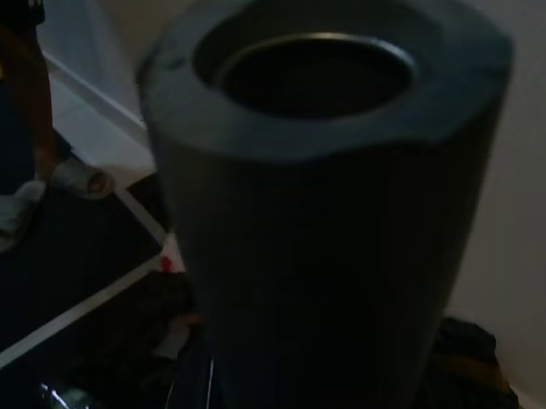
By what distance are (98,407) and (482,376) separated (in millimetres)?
628

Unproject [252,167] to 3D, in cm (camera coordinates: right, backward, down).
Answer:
(-0.2, -4.5, -0.3)

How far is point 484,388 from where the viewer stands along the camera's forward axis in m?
0.700

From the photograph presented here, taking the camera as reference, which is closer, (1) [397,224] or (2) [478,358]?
(1) [397,224]

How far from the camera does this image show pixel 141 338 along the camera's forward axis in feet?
3.022

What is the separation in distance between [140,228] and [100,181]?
0.228m

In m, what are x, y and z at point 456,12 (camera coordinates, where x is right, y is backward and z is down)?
(0.020, -0.053, -0.021)

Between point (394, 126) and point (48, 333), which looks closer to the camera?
point (394, 126)

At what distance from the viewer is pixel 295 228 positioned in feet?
0.155

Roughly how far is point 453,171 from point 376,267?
13 millimetres

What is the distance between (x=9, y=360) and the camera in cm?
93.7

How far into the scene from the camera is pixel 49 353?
93.7 cm

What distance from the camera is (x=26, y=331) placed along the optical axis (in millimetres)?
985

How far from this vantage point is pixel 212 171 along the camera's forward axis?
45 millimetres

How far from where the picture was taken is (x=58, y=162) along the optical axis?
1.319 meters

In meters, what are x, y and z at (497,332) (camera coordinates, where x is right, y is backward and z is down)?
(0.329, -0.710, 0.189)

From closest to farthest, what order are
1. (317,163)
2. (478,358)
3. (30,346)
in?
(317,163) → (478,358) → (30,346)

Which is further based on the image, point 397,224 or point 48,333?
point 48,333

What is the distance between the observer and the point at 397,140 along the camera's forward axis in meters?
0.045

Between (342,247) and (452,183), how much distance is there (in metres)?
0.013

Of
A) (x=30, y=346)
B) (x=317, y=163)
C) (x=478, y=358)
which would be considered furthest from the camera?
(x=30, y=346)
